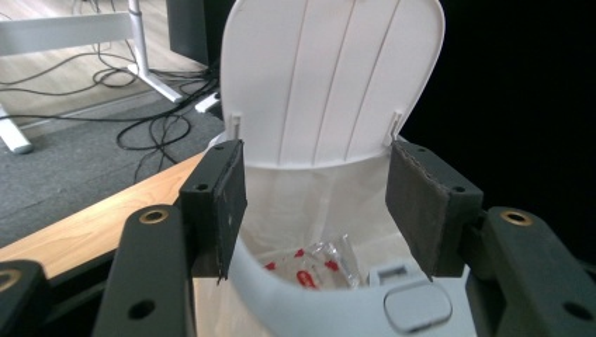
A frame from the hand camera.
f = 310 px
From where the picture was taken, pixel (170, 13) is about 1.9 m away.
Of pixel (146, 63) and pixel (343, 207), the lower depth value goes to pixel (343, 207).
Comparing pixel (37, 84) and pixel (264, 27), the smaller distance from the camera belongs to pixel (264, 27).
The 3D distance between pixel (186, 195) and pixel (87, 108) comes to 1.9 m.
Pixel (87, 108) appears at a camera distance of 1.6 m.
